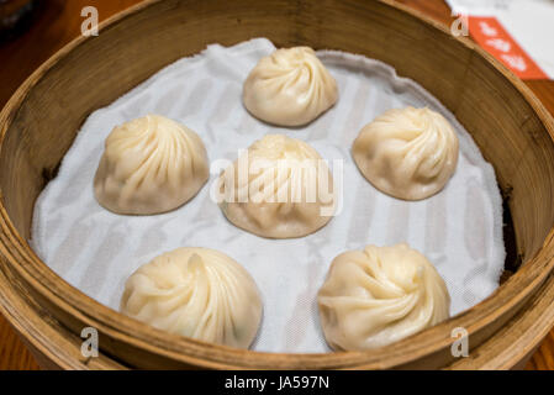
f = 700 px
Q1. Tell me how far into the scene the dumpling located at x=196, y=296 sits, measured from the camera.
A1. 26.5 cm.

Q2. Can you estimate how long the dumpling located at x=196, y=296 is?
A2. 5.2 cm.

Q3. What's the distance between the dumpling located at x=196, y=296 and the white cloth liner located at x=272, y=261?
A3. 4.8 cm.

